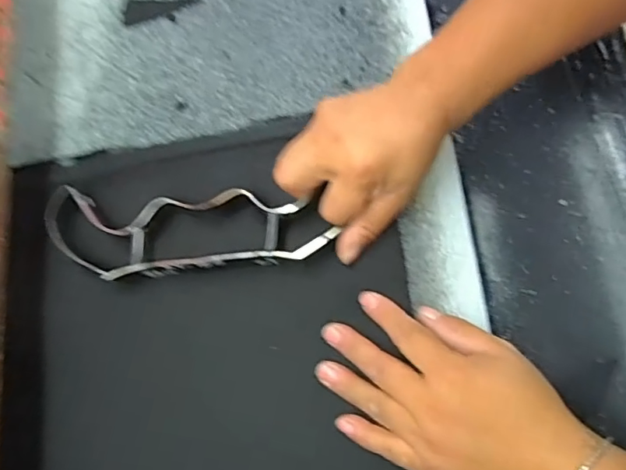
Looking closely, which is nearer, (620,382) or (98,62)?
(620,382)

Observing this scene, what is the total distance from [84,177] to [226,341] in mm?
195

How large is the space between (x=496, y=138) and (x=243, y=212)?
215mm

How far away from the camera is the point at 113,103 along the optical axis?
1.566ft

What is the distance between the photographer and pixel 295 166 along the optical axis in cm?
36.1

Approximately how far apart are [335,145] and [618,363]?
0.815ft

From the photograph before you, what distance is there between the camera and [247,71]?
46.3 centimetres

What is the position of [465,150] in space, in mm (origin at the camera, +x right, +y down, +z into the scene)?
(125, -69, 448)

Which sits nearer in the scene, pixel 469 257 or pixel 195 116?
pixel 469 257

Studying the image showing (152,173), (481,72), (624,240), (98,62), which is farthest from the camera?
(98,62)

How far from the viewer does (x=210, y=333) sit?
0.515 m

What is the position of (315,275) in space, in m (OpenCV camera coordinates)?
(0.002, 0.029, 0.395)

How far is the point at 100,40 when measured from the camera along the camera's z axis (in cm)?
49.8

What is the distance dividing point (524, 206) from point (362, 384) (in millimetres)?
190

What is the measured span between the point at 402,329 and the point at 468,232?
92 mm

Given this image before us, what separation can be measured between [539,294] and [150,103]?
13.88 inches

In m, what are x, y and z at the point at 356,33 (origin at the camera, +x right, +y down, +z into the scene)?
(0.037, -0.169, 0.457)

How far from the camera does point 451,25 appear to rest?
1.230 ft

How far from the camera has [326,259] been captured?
1.299 ft

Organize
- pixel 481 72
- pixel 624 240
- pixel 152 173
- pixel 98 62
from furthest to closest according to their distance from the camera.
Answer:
pixel 98 62 → pixel 152 173 → pixel 624 240 → pixel 481 72

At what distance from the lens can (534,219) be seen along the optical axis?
1.376ft

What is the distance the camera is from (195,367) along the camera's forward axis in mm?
504
